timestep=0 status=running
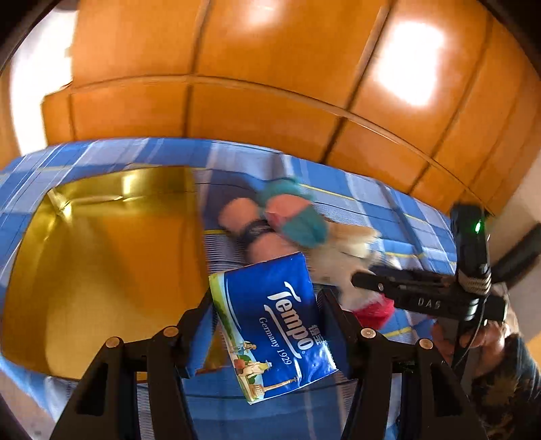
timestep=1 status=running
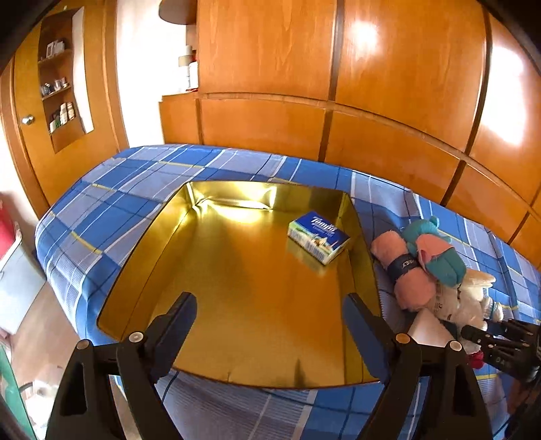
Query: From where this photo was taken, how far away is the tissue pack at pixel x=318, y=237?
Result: 0.262 meters.
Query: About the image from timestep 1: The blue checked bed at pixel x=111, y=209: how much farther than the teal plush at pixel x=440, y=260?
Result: 0.156 meters.
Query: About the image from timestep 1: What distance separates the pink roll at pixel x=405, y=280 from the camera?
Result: 0.216 meters.
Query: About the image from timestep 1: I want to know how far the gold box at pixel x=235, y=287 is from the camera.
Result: 0.243 meters.
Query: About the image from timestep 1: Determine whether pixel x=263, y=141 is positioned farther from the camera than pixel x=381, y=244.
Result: Yes.
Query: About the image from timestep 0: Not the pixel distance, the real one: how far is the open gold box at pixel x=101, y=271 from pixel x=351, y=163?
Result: 0.630 meters.
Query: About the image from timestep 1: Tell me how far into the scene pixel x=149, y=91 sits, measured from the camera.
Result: 1.007 meters.
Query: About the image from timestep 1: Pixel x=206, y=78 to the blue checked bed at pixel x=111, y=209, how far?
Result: 0.431 meters.
